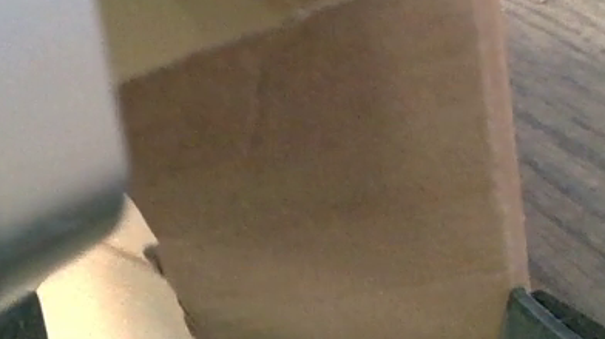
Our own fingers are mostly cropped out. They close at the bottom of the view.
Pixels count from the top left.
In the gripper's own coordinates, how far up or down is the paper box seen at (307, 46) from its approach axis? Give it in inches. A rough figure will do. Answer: 2 inches up
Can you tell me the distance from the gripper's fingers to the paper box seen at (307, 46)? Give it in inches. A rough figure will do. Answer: 2 inches
